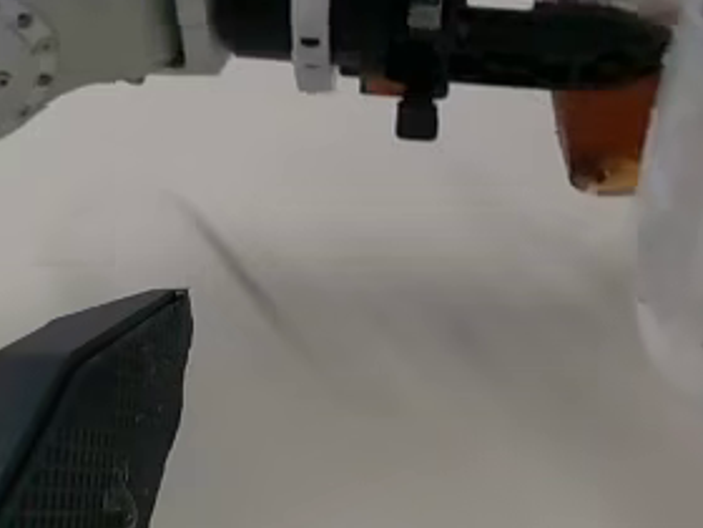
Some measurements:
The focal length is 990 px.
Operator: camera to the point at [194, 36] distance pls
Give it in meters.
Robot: 0.311 m
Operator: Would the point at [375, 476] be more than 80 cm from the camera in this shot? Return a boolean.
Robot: false
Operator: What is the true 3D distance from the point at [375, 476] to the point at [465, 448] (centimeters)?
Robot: 3.1 cm
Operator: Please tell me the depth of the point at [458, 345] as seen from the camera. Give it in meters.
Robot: 0.370 m
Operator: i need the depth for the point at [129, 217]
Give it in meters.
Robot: 0.469 m
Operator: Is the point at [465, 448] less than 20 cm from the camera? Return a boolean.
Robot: false
